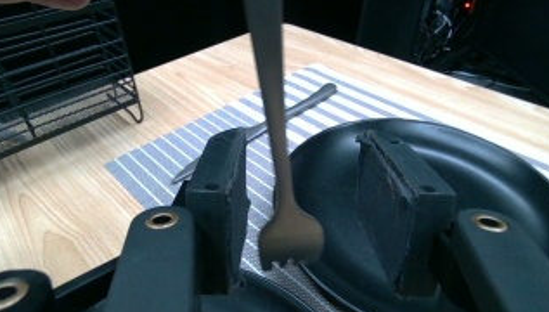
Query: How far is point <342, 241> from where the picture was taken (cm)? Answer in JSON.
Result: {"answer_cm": 26.4}
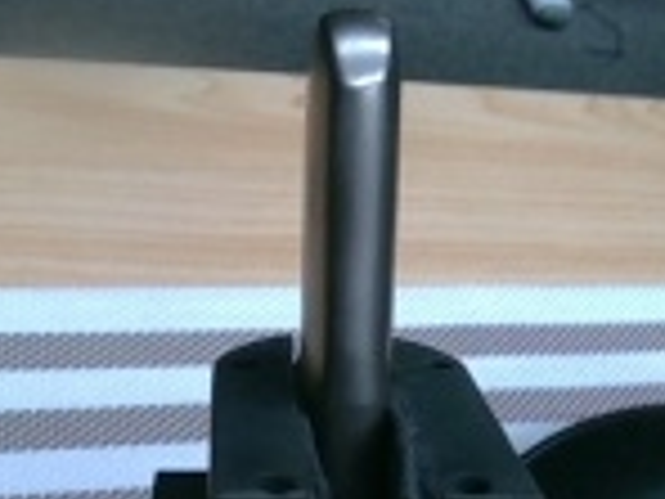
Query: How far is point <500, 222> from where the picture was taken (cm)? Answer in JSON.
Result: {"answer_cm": 32.7}
